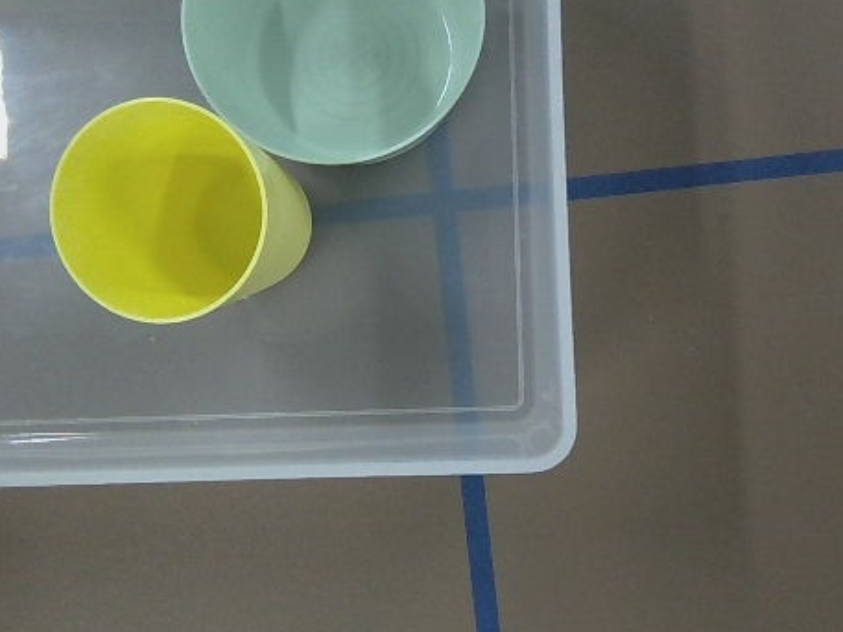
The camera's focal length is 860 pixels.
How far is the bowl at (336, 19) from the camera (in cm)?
34.4
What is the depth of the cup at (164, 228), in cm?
33.3
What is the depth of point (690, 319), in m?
0.379
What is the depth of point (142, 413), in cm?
37.4
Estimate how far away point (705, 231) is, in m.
0.381
